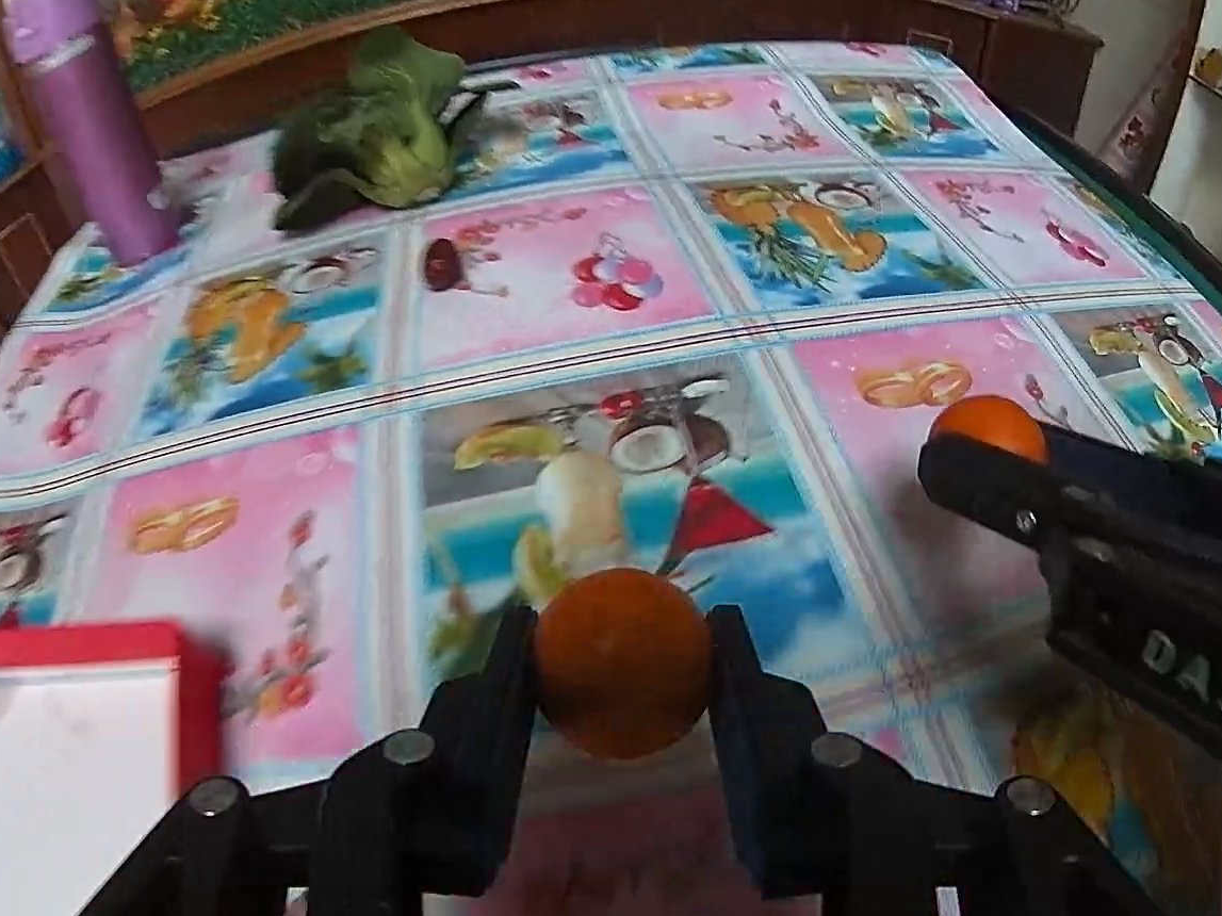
To reach the horizontal middle of the picture, the purple bottle at (130,200) must slide right.
Carrying the orange at (621,642) to the purple bottle at (130,200) means a horizontal move to the left in the frame.
Considering only the image's vertical axis, the way the orange at (621,642) lies from the purple bottle at (130,200) is down.
toward the purple bottle at (130,200), the camera-relative depth direction for the orange at (621,642): farther
